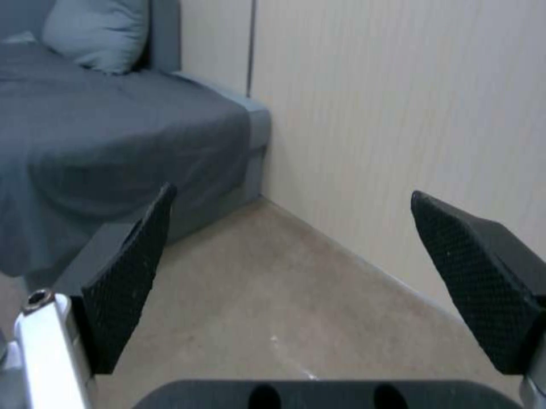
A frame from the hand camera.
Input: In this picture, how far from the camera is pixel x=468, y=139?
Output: 70.2 centimeters
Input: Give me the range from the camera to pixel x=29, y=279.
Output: 55.8 centimeters
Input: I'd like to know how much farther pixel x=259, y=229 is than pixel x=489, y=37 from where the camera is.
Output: 35.7 centimeters
